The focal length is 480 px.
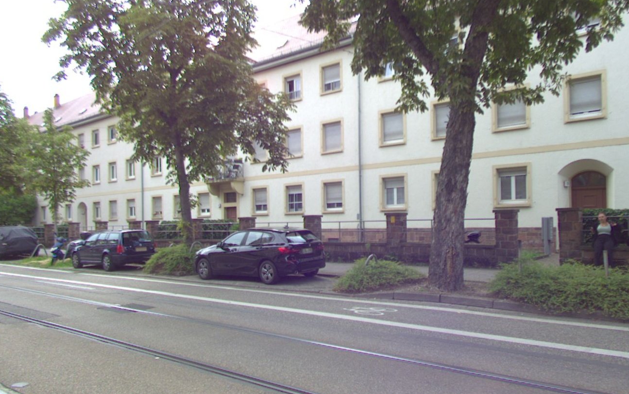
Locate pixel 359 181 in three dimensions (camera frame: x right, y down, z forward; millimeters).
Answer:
(2222, -735, 23800)

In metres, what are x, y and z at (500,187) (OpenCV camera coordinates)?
(7.57, -0.38, 19.46)

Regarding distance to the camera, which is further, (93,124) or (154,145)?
(93,124)

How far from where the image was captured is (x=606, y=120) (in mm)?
16926

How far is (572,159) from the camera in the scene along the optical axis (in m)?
17.6

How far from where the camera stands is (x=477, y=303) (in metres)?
8.57

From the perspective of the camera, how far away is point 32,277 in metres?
17.8

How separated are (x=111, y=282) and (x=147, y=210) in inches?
849

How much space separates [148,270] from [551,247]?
1429 centimetres

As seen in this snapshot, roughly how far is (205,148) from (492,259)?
32.8 feet

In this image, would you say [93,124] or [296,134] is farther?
[93,124]

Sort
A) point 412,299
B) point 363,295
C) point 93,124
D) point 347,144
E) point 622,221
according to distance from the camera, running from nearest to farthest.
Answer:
point 412,299
point 363,295
point 622,221
point 347,144
point 93,124

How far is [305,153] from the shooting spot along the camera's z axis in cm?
2613

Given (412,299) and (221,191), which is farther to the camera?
(221,191)

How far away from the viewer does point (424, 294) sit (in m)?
9.87

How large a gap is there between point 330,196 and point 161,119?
10717 millimetres

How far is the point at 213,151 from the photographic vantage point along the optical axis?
54.9 feet

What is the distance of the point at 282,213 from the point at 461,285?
1813 centimetres

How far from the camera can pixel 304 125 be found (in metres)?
26.1

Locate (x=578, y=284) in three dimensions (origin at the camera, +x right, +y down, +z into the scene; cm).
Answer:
(441, 142, 791)

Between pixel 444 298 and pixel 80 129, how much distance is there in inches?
1634

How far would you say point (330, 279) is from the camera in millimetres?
13436

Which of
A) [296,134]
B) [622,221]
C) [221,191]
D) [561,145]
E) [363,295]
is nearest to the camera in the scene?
[363,295]
